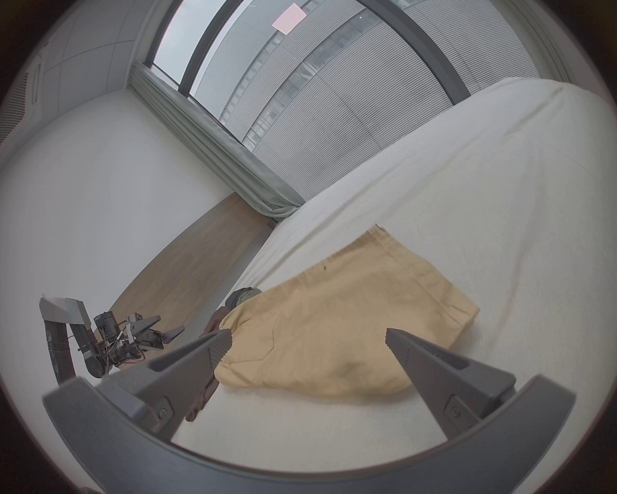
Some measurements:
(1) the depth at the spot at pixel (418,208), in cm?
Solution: Roughly 26.6 centimetres.
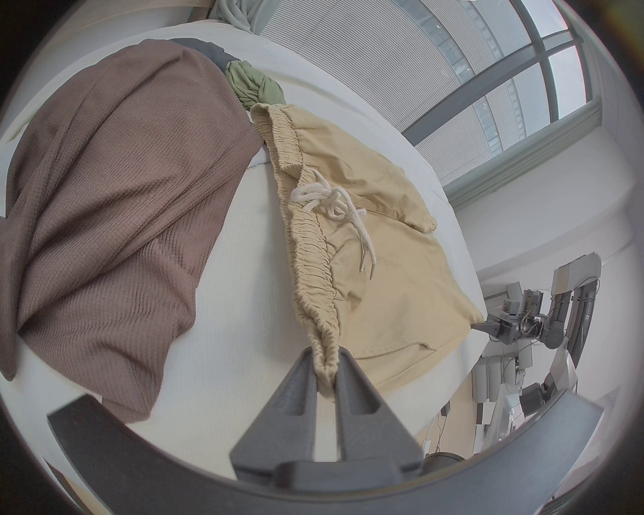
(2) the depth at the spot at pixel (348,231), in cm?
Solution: Roughly 16.0 centimetres.
